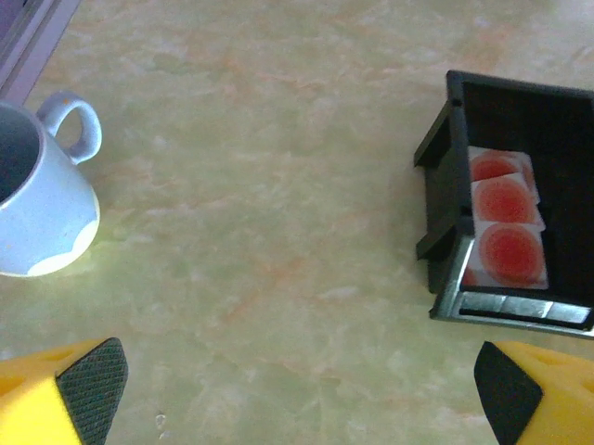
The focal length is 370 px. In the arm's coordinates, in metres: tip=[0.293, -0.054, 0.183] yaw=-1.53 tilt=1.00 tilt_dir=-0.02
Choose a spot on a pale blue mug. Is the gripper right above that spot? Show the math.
Pale blue mug: at (37, 199)
Going straight down, the gripper lands at: (280, 384)
Offset right in the image ≈ -0.143 m
Offset up in the image ≈ 0.087 m
Image right, in the arm's axes = (cos(yaw), sin(yaw)) = (cos(-1.53), sin(-1.53)) = (0.041, -0.999)
Image up, in the arm's axes = (-sin(yaw), cos(yaw)) = (0.999, 0.041)
Move = offset right * image right + offset up * image up = -0.143 * (0.041, -0.999) + 0.087 * (0.999, 0.041) = (0.081, 0.146) m
Goal = tip + move = (0.293, -0.054) + (0.081, 0.146) = (0.374, 0.092) m
Distance to move = sqrt(0.081^2 + 0.146^2) = 0.167 m
Lined up (within 0.02 m)? 0.167 >= 0.02, so no
